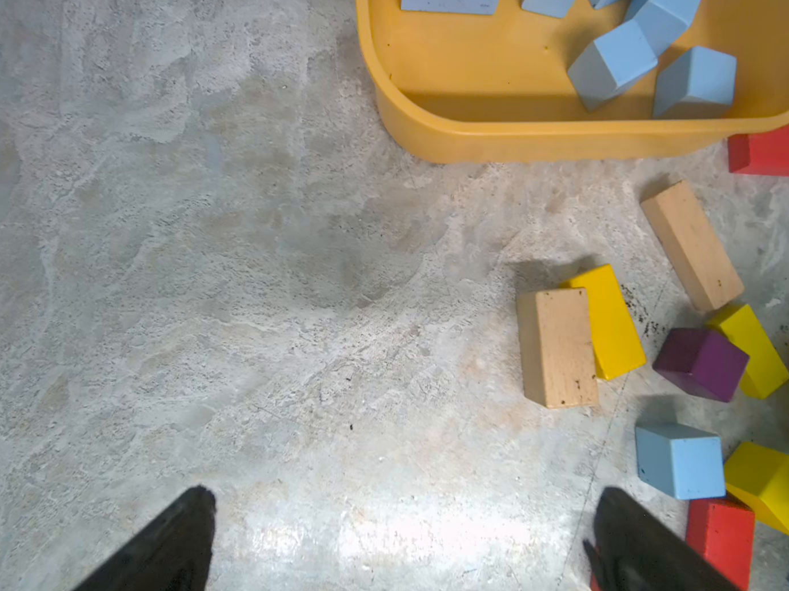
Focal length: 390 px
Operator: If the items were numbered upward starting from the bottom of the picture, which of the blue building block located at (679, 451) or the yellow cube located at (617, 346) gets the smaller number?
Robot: The blue building block.
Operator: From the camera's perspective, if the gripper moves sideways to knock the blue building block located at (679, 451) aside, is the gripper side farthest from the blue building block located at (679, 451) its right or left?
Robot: Left.
